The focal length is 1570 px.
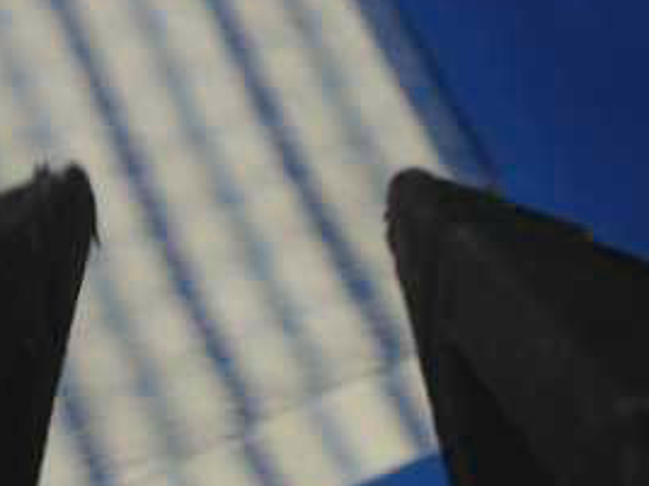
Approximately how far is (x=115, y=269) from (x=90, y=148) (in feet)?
0.082

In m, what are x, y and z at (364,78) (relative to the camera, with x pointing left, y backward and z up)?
(-0.008, -0.303, 0.032)

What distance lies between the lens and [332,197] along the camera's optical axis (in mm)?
296

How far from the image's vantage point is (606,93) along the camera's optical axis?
12.00 inches

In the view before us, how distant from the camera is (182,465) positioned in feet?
0.917

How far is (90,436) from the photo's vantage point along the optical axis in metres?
0.279

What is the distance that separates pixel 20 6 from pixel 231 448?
97 millimetres

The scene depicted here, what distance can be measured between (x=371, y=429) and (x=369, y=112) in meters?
0.061

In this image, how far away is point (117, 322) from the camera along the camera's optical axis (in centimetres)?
28.6

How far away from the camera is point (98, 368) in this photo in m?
0.283

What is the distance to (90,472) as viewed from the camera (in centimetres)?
27.8

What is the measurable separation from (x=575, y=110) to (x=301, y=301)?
0.213 feet

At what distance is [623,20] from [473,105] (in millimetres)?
35

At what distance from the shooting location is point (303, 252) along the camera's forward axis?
11.52 inches

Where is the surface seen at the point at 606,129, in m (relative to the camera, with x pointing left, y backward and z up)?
(-0.054, -0.303, 0.022)

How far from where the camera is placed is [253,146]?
0.980 ft

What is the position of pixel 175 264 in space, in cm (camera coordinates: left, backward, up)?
(2.7, -29.0, -0.4)
